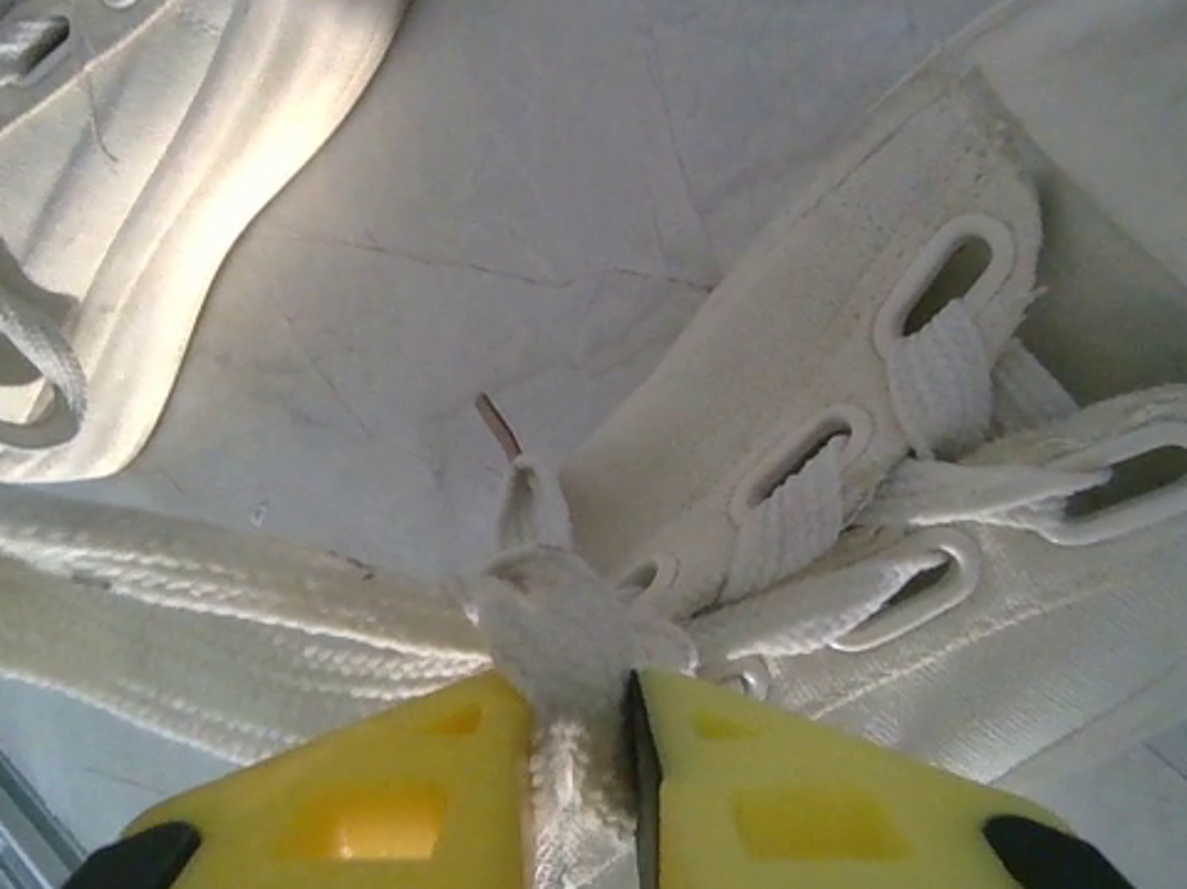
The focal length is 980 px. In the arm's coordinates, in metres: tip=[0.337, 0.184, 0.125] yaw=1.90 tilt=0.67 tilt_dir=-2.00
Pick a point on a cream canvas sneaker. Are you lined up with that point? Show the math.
Cream canvas sneaker: at (78, 92)
Spot straight below the gripper: (586, 722)
Error right in the image ≈ -0.169 m
Error up in the image ≈ 0.096 m
Image right, in the arm's axes = (cos(yaw), sin(yaw)) = (cos(1.90), sin(1.90)) = (-0.323, 0.946)
Image up, in the arm's axes = (-sin(yaw), cos(yaw)) = (-0.946, -0.323)
Move = error right × image right + error up × image up = -0.169 × (-0.323, 0.946) + 0.096 × (-0.946, -0.323) = (-0.036, -0.191) m
Target = tip + move = (0.337, 0.184) + (-0.036, -0.191) = (0.301, -0.007) m
Length of the move = √((-0.036)² + (-0.191)²) = 0.194 m
Lined up (within 0.02 m)? 0.194 ≥ 0.02, so no
